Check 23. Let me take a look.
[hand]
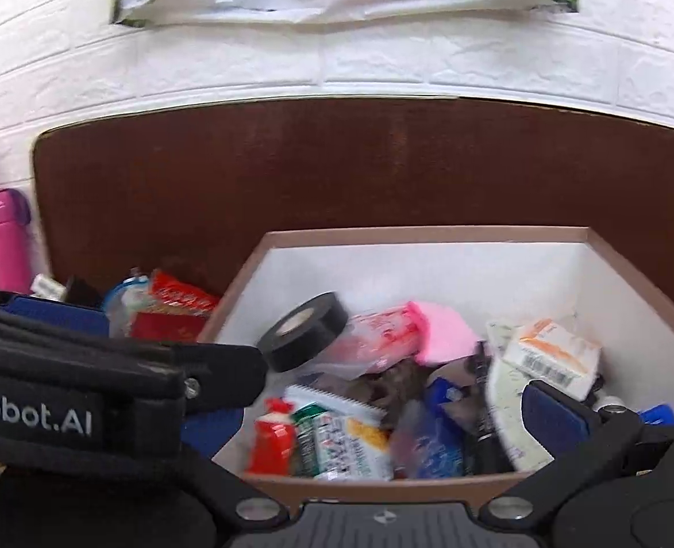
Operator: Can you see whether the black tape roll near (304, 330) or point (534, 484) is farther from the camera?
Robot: the black tape roll near (304, 330)
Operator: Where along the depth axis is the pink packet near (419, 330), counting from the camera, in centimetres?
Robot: approximately 32.0cm
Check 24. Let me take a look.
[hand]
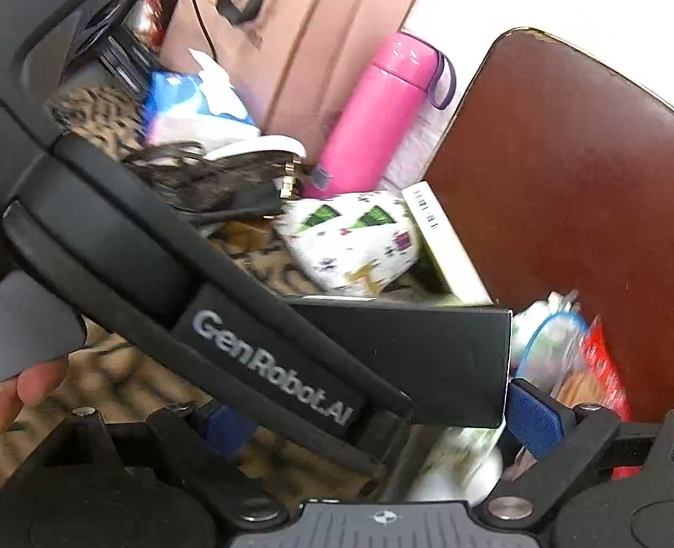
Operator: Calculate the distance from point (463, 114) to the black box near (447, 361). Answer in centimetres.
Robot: approximately 30.8cm
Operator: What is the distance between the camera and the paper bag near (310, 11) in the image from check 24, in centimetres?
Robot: approximately 34.8cm
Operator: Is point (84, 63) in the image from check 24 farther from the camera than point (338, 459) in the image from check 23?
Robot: yes
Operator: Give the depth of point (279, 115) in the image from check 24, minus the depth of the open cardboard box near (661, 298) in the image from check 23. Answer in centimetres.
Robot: 17.5cm
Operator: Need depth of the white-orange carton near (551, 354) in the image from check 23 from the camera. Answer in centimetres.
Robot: approximately 26.3cm
